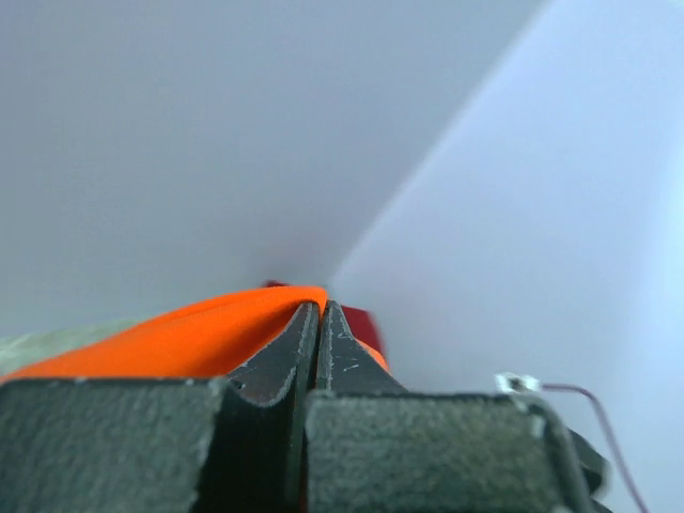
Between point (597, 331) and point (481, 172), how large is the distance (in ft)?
1.209

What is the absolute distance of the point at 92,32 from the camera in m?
0.400

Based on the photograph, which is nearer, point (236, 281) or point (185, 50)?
point (185, 50)

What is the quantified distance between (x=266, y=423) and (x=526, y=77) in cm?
90.0

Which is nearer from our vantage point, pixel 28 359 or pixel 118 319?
pixel 28 359

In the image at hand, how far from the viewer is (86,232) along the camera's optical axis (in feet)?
1.879

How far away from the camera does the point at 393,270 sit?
1.012 m

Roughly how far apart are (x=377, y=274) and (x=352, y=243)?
0.101 m

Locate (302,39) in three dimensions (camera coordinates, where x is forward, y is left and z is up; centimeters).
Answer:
(53.2, 4.8, 28.2)

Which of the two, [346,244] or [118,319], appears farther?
[346,244]

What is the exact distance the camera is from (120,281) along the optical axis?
683 millimetres

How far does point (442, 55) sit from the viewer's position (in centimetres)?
70.7

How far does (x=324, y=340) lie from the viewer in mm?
106

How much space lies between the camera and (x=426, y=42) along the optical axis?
2.169ft

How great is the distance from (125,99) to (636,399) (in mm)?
883

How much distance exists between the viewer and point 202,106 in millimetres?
528

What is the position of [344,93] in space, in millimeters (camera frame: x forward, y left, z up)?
(647, -7, 257)
